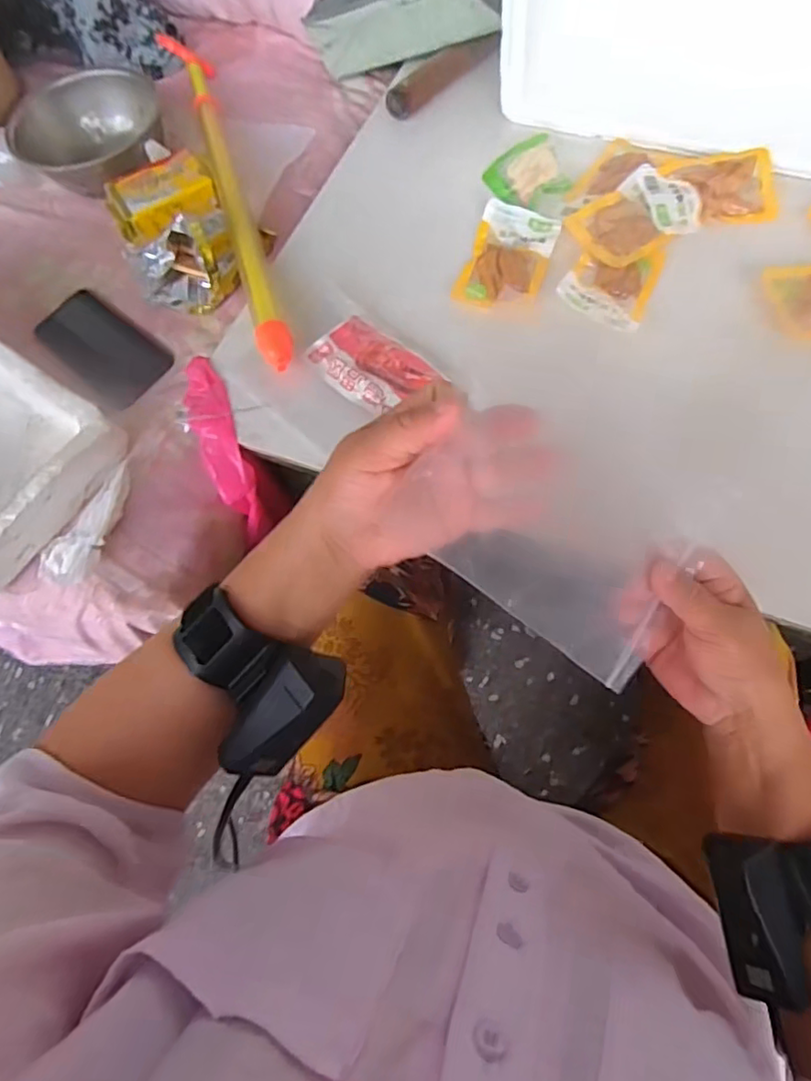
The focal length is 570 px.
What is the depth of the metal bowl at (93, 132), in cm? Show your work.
Edge pixels: (5, 132), (163, 132)
Physical size ≈ 19.8 cm
Apparent size = 163 - 5 = 158 px
Depth = focal length × physical size / apparent size = 570 × 19.8 / 158 = 71.4 cm
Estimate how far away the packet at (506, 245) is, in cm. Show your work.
Edge pixels: (525, 208), (489, 307)
Physical size ≈ 10.6 cm
Apparent size = √((525 - 489)² + (307 - 208)²) = 105 px
Depth = focal length × physical size / apparent size = 570 × 10.6 / 105 = 57.5 cm
